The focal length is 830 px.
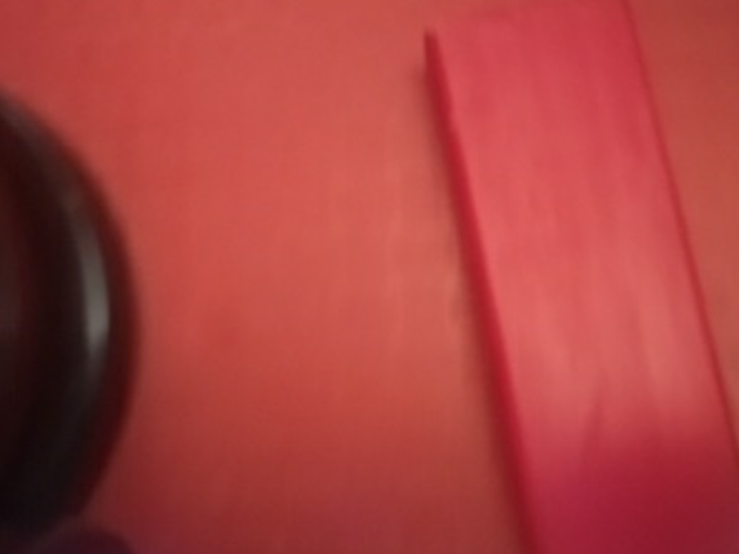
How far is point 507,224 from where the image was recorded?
104 mm

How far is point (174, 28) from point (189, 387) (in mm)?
56

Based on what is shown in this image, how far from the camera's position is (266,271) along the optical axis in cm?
12.6

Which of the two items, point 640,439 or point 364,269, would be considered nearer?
point 640,439

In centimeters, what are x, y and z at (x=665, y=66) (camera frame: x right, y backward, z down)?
(4.6, -12.5, -3.3)

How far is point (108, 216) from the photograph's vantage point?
128 mm

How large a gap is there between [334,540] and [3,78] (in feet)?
0.285

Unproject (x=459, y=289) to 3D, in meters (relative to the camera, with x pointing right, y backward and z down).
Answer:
(0.013, -0.123, 0.002)

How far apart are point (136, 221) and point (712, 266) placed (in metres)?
0.087

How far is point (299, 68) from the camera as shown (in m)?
0.130

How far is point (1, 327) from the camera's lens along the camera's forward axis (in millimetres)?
99

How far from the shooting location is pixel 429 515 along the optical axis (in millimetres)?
118

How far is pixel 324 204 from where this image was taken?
0.416ft

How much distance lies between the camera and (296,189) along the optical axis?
0.128 metres

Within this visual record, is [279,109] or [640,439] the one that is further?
[279,109]

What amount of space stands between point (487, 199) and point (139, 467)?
0.208 feet

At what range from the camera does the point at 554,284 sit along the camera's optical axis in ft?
0.335

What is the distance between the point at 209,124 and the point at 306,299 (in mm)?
31

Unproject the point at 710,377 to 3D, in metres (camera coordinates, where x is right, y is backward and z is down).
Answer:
(0.042, -0.099, 0.013)
